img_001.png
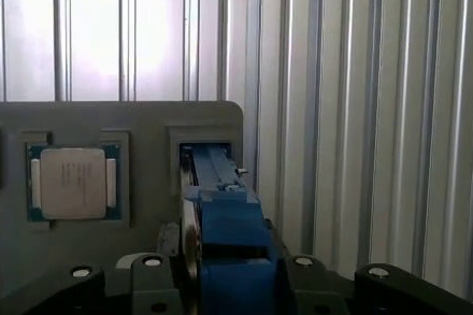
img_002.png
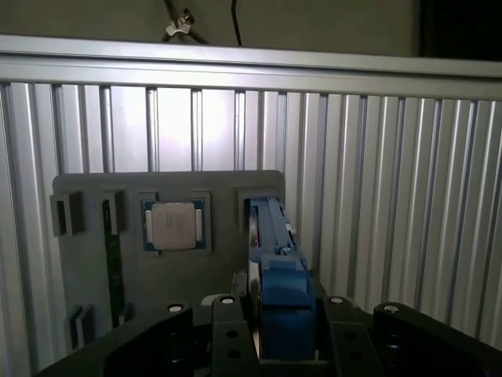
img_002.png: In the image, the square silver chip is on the left.
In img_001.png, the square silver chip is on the left.
